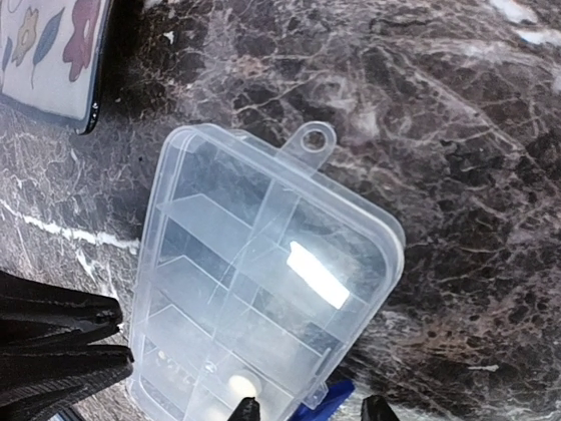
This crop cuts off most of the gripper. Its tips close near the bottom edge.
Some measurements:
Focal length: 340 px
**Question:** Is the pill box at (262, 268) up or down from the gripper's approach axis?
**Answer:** up

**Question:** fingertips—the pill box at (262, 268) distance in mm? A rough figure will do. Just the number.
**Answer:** 46

